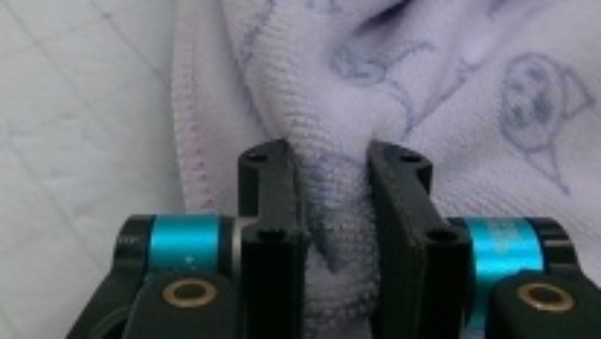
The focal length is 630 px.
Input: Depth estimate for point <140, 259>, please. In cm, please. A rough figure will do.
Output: 8 cm
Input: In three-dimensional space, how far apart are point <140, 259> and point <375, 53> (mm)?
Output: 85 mm
